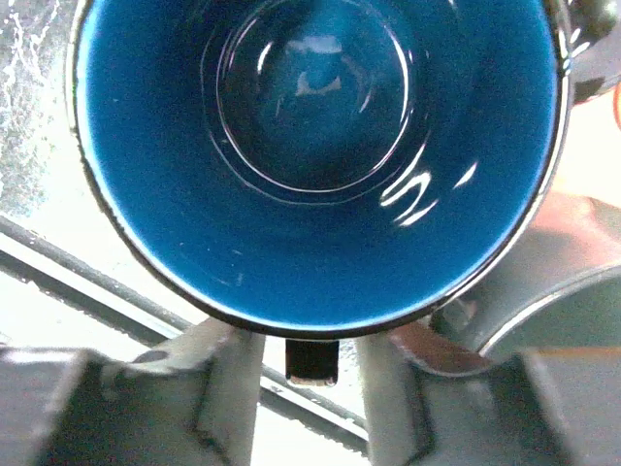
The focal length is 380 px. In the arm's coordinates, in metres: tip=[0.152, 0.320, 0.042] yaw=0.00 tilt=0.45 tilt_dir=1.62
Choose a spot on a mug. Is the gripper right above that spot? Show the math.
Mug: at (320, 167)
Going straight down, the gripper lands at: (309, 286)
Error right in the picture ~ 0.004 m
Error up in the picture ~ 0.043 m
Picture right, in the arm's axes = (cos(yaw), sin(yaw)) = (cos(0.00), sin(0.00)) = (1.000, 0.000)
Picture up, in the arm's axes = (-sin(yaw), cos(yaw)) = (0.000, 1.000)
Move = error right * picture right + error up * picture up = 0.004 * (1.000, 0.000) + 0.043 * (0.000, 1.000) = (0.004, 0.043) m
New position = tip + move = (0.152, 0.320) + (0.004, 0.043) = (0.156, 0.363) m
Length of the move = sqrt(0.004**2 + 0.043**2) = 0.043 m
Lined up (within 0.02 m)? 0.043 >= 0.02, so no
